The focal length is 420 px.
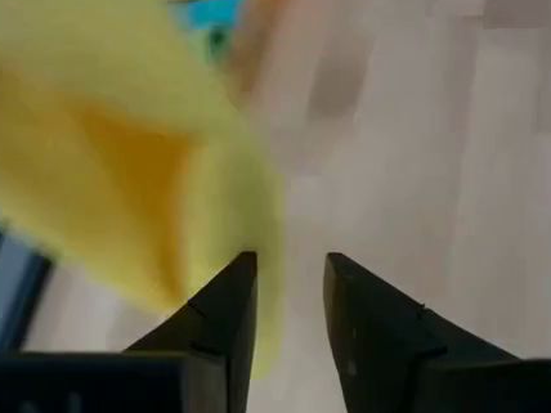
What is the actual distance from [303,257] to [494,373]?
0.312 metres

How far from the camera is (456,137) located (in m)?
0.348

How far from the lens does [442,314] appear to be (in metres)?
0.309

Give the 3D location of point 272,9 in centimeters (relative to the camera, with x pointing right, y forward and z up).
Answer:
(-0.4, 43.9, 20.9)

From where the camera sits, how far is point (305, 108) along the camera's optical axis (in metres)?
0.402

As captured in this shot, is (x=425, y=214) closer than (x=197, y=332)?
No

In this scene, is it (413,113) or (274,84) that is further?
(274,84)

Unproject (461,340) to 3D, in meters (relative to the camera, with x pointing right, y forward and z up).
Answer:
(0.028, 0.064, -0.020)

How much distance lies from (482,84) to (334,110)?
12.4 centimetres

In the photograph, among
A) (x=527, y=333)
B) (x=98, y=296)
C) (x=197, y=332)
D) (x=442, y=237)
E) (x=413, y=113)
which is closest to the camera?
(x=197, y=332)

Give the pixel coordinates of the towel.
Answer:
(97,161)

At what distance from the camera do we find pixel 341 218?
1.169ft

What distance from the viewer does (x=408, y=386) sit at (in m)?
0.062

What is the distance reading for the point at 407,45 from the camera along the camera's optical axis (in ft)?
1.278

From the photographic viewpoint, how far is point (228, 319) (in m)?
0.068

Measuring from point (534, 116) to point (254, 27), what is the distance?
25.8 centimetres

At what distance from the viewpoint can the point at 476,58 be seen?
1.197ft

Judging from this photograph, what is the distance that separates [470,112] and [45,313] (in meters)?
0.450
